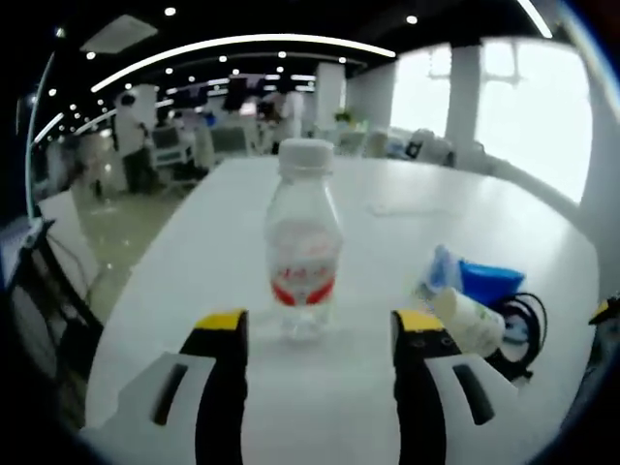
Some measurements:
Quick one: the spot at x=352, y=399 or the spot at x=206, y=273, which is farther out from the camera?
The spot at x=206, y=273.
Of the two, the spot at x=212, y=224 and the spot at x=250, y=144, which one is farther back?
I'd go with the spot at x=250, y=144.
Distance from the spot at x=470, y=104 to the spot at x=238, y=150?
roughly 3.07 m
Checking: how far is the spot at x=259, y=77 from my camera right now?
About 2.28 m.
